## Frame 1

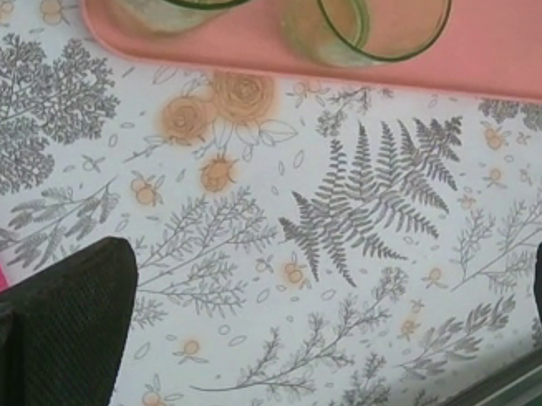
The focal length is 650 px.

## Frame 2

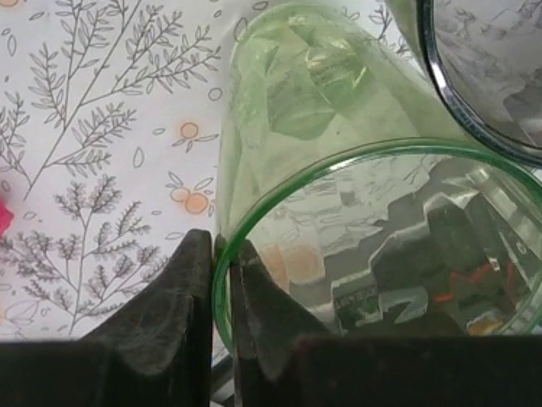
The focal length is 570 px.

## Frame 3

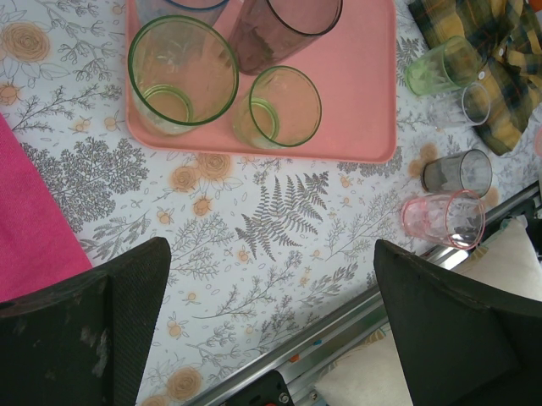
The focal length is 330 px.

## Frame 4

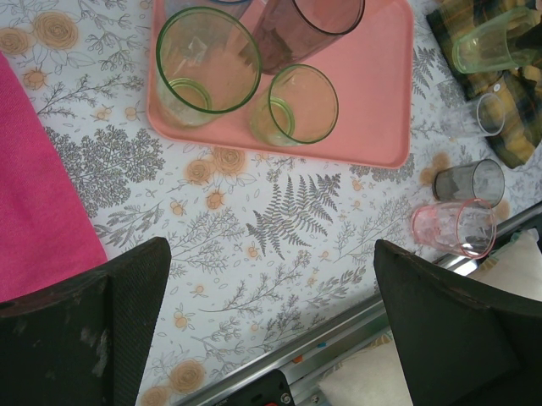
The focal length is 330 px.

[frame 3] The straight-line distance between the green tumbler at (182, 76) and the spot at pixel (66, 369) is 33 centimetres.
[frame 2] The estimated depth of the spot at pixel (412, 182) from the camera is 17 centimetres.
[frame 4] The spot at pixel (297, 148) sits 44 centimetres from the camera.
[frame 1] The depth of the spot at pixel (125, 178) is 39 centimetres.
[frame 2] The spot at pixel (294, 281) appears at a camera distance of 18 centimetres.
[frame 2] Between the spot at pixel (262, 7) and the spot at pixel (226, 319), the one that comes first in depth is the spot at pixel (226, 319).
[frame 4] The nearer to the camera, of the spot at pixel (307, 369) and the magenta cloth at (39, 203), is the magenta cloth at (39, 203).
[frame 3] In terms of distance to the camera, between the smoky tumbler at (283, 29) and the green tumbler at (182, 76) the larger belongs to the green tumbler.
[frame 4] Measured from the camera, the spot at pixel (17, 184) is 31 centimetres away.
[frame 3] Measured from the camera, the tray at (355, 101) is 49 centimetres away.
